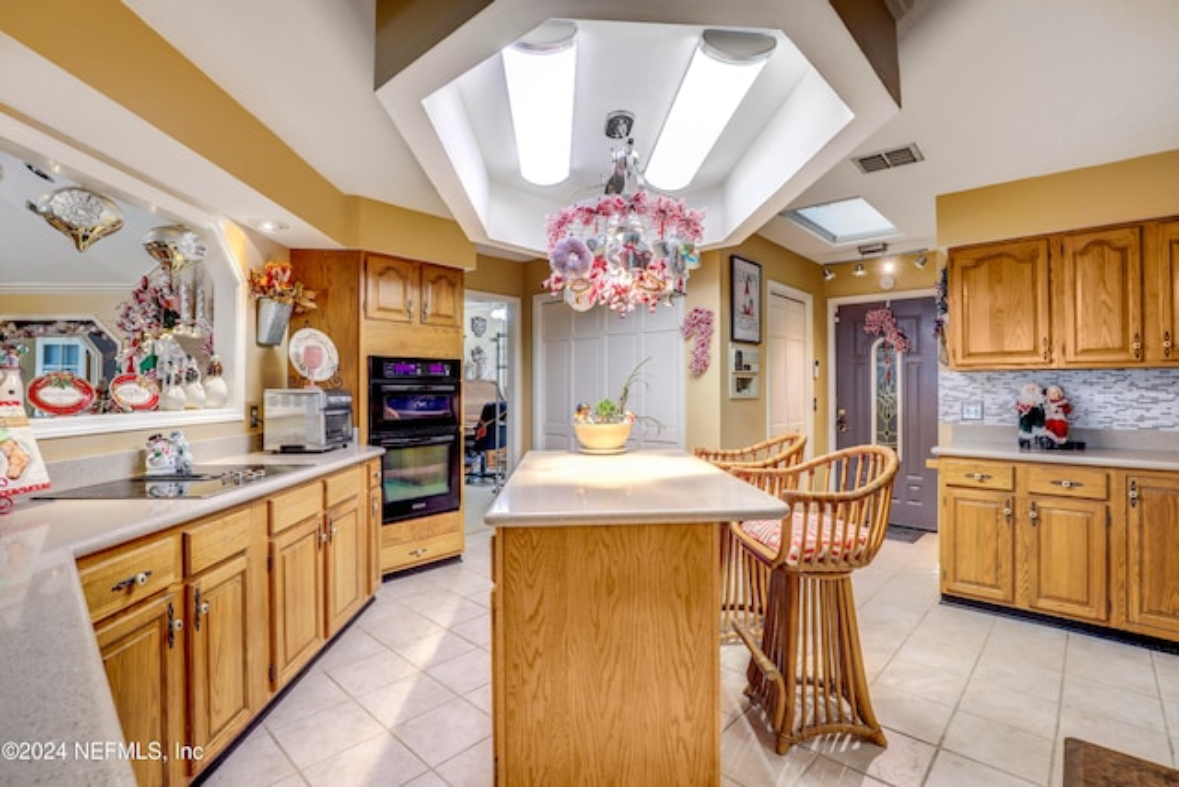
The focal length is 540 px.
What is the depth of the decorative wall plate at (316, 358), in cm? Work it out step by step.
Endpoints: (313, 328), (313, 383)
Physical size ≈ 32.3 cm
Apparent size = 383 - 328 = 55 px
Distance from the camera = focal length · physical size / apparent size = 540 · 32.3 / 55 = 317.1 cm
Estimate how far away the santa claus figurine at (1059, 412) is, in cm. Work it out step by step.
Endpoints: (1059, 385), (1056, 447)
Physical size ≈ 35.2 cm
Apparent size = √((1059 - 1056)² + (447 - 385)²) = 62 px
Distance from the camera = focal length · physical size / apparent size = 540 · 35.2 / 62 = 306.6 cm
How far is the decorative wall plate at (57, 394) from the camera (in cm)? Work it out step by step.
Endpoints: (26, 394), (96, 394)
Physical size ≈ 24.7 cm
Apparent size = 96 - 26 = 70 px
Distance from the camera = focal length · physical size / apparent size = 540 · 24.7 / 70 = 190.5 cm
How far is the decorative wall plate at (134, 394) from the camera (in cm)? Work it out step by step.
Endpoints: (109, 392), (160, 392)
Physical size ≈ 20.9 cm
Apparent size = 160 - 109 = 51 px
Distance from the camera = focal length · physical size / apparent size = 540 · 20.9 / 51 = 221.3 cm
